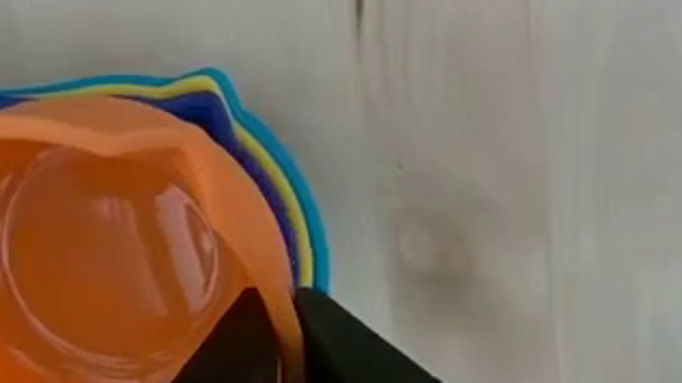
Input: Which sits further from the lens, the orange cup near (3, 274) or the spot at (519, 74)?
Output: spot at (519, 74)
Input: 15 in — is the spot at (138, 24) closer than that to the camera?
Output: yes
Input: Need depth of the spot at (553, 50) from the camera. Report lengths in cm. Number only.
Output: 20.3
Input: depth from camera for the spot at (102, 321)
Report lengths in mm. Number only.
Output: 125
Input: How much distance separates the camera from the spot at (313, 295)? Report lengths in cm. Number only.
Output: 10.4
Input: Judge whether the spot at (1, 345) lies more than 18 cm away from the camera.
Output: no
